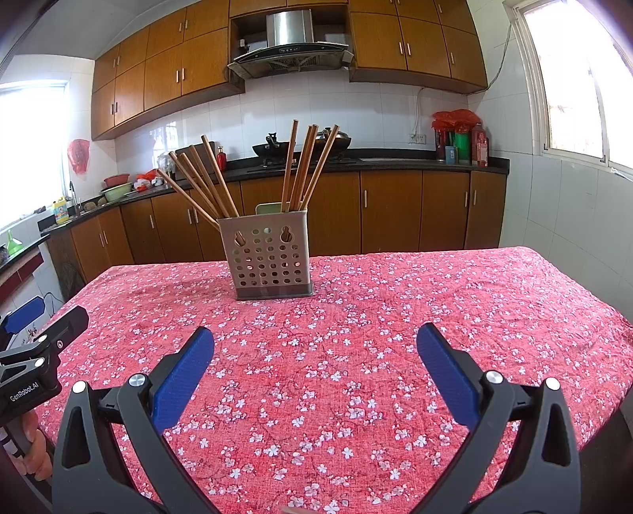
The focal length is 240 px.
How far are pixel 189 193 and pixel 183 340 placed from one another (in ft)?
4.822

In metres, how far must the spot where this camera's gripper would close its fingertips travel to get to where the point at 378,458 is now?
0.143

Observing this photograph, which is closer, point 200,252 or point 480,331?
point 480,331

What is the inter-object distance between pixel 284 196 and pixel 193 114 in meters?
2.161

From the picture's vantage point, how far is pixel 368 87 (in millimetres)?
1637

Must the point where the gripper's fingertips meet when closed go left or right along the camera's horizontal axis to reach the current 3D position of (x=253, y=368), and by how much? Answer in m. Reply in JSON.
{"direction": "left", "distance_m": 0.072}

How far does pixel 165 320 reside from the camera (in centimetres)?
33.1

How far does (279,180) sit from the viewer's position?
143.7 centimetres

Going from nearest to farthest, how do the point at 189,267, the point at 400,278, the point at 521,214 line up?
the point at 400,278, the point at 189,267, the point at 521,214

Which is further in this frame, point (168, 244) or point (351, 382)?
point (168, 244)

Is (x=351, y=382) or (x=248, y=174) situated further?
(x=248, y=174)

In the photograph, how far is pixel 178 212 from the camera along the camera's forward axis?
1.522 meters

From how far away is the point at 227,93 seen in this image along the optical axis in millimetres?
1572

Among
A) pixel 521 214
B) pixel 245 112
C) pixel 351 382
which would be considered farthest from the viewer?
pixel 245 112

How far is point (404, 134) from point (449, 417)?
2100 mm

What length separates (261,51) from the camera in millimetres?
1167

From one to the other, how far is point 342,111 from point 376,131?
0.331 metres

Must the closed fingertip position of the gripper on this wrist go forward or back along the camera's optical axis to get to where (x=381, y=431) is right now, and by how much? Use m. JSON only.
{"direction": "forward", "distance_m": 0.044}

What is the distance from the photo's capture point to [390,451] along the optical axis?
152 mm

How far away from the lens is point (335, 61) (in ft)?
4.638

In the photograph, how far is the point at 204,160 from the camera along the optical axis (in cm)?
185.1

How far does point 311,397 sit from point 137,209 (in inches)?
77.75

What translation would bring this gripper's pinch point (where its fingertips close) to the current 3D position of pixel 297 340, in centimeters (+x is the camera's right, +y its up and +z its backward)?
(-2.4, -6.9, -16.7)

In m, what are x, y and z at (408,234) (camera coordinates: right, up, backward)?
(0.626, 0.151, -1.565)

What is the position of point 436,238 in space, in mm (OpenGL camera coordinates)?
(845, 129, -1566)

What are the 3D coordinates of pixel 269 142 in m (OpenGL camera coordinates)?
(-0.304, 0.744, -1.448)

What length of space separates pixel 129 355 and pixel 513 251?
2.711 feet
